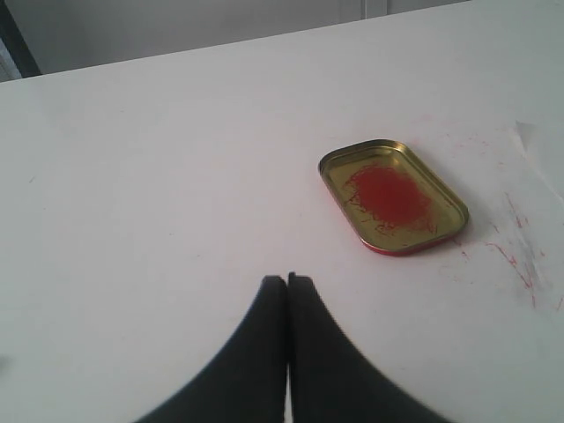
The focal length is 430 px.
(1) between pixel (511, 21) and pixel (217, 24) which is further from camera
[A] pixel (511, 21) [B] pixel (217, 24)
Solution: [B]
(2) Straight-line distance, pixel (217, 24) to pixel (554, 200)?
[A] 0.905m [B] 0.451m [C] 0.225m [D] 0.112m
Solution: [A]
(3) Estimate the camera's range to pixel (126, 70).
[A] 0.701m [B] 1.396m [C] 0.989m
Solution: [A]
(4) How much distance separates the camera from pixel (554, 200)?
[A] 0.205m [B] 0.374m
Solution: [B]
(5) Compute the depth of pixel (422, 342) in camera coordinates.
[A] 0.190m [B] 0.130m [C] 0.278m
Solution: [C]
(6) Distance between pixel (511, 21) and pixel (126, 70) please
[A] 0.607m [B] 0.916m
Solution: [A]
(7) How far does the camera sit from pixel (40, 279)?
[A] 0.585m [B] 0.373m
Solution: [B]
(8) what is distance of pixel (244, 31) to the camera
[A] 4.184m [B] 1.701m [C] 1.085m [D] 2.668m
Solution: [C]
